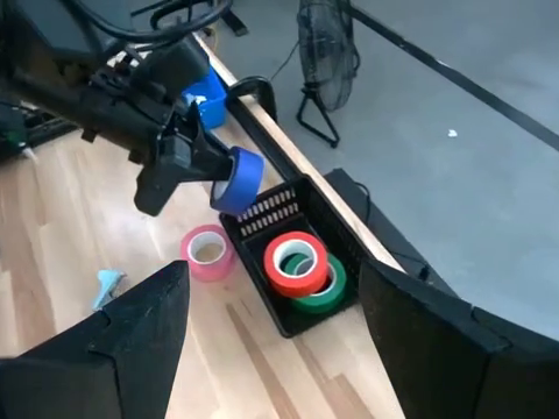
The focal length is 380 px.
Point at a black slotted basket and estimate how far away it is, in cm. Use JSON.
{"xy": [292, 208], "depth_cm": 44.9}
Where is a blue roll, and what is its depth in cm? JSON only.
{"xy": [233, 192], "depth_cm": 32.6}
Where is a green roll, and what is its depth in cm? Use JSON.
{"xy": [319, 303], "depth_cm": 36.3}
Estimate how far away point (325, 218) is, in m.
0.412
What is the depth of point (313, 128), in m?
1.750
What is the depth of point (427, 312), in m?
0.073
